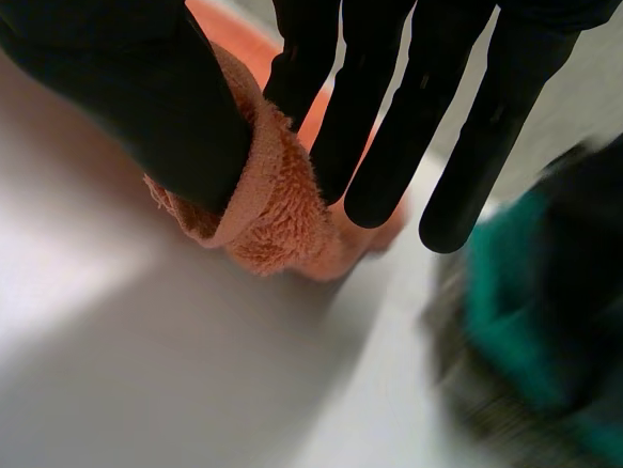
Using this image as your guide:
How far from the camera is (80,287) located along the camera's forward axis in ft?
0.46

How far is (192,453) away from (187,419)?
0.034 ft

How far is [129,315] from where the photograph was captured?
14.4 centimetres

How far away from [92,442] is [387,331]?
14.2 cm

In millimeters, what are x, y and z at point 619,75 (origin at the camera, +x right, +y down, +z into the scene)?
(359, -185, 485)

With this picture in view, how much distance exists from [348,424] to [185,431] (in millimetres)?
63

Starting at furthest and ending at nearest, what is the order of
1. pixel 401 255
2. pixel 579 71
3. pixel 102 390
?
pixel 579 71
pixel 401 255
pixel 102 390

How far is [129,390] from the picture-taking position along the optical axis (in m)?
0.12

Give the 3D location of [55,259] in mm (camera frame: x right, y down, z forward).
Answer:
(-88, 9, 144)

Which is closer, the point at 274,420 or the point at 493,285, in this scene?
the point at 274,420

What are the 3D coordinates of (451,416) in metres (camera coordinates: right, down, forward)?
(0.064, 0.084, 0.191)

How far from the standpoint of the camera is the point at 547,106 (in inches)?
20.54

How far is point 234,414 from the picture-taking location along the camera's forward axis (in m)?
0.14

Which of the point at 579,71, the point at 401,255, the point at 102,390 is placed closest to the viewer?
the point at 102,390

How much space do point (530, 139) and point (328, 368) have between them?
49.3 centimetres

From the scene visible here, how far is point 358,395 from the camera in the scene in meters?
0.17

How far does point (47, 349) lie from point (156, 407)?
0.04 m

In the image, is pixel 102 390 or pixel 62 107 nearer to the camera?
pixel 102 390

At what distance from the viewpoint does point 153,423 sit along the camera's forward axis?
4.78 inches

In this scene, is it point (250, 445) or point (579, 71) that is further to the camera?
point (579, 71)

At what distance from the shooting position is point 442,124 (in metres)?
0.57

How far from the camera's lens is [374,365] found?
0.623 ft

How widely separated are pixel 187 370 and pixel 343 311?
0.09 meters
